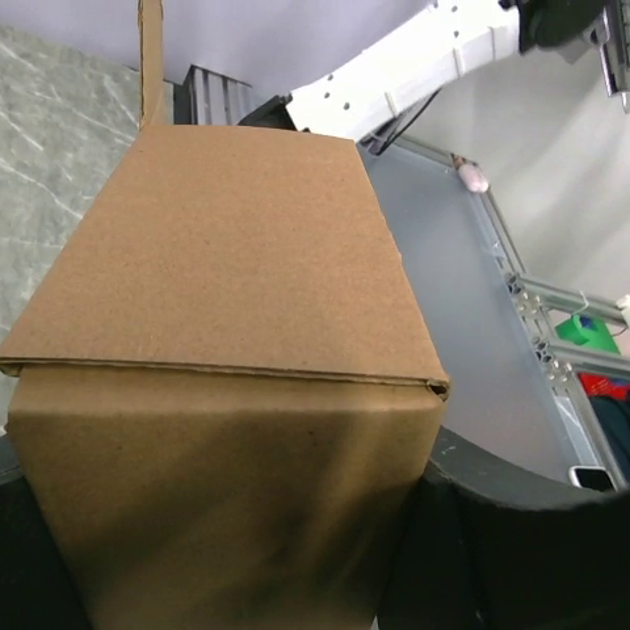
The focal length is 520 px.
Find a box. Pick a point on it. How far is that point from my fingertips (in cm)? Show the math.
Where the fingertips would meet: pixel (249, 379), depth ≈ 14.9 cm
Box: pixel (226, 410), depth ≈ 6.4 cm
Ahead = object depth − fingertip depth = 6.4 − 14.9 = -8.5 cm
Right of the fingertips ≈ 0.0 cm
Down from the fingertips ≈ -0.6 cm
Total distance = √(ahead² + right² + down²) = √((-8.5)² + 0.0² + (-0.6)²) = 8.5 cm
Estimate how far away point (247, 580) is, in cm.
8.5
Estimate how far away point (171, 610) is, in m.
0.088
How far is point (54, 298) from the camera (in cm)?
7.6
